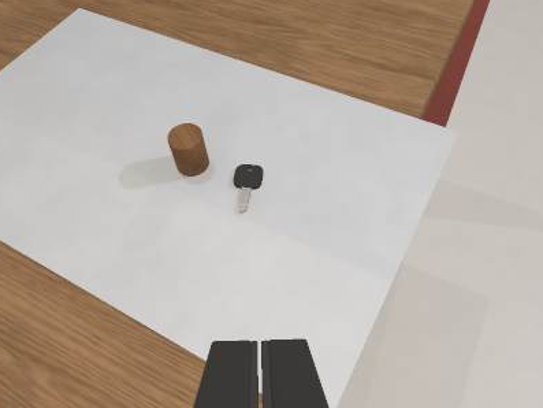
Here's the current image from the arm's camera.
From the camera's point of view, which is nearer: the cylinder seen at 189,149 or the spot at pixel 431,281? the cylinder seen at 189,149
For this image, determine the depth of the key seen at 246,182. 0.410 meters
What is the distance between the camera and the spot at pixel 542,89? 1.412 meters
I need to know which is nearer the camera, the spot at pixel 183,73 or the spot at pixel 473,71. the spot at pixel 183,73
What is the distance between the camera and the spot at pixel 240,189? 0.410 meters
Camera-to-spot at pixel 43,326 range? 0.352 meters
